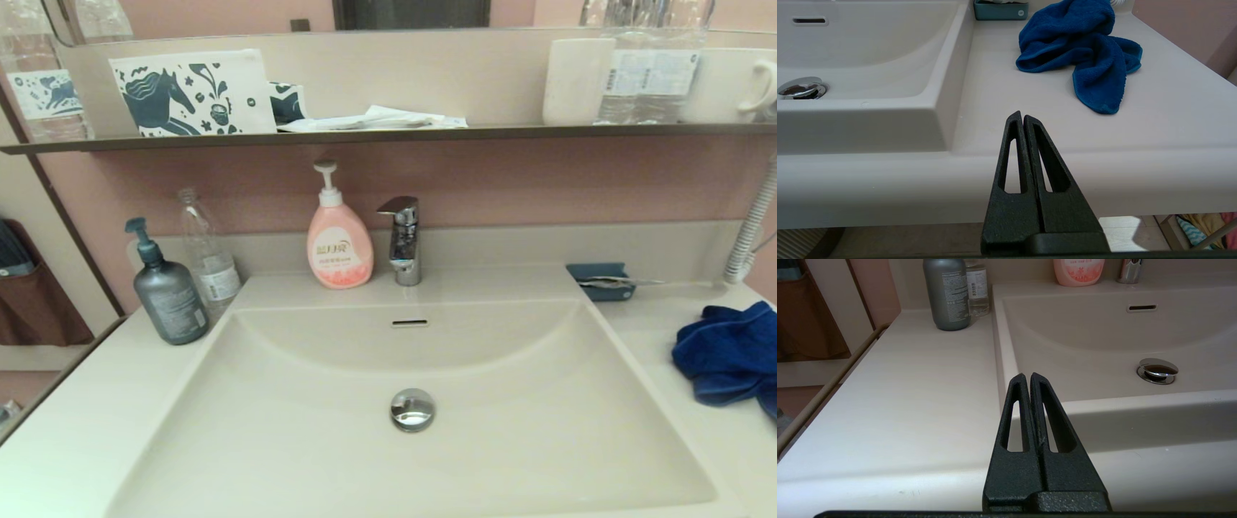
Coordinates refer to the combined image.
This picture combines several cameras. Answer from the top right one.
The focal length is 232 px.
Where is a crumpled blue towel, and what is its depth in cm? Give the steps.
Location: (1082, 50)
Edges: (1031, 16), (1132, 72)
Span in the image = sqrt((1132 - 1031)^2 + (72 - 16)^2) = 115 px
Real span ≈ 17.6 cm
Distance from the camera = focal length * real span / span in the image = 232 * 17.6 / 115 = 35.5 cm
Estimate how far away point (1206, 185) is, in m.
0.22
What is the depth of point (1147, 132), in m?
0.25
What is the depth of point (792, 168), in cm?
21.0
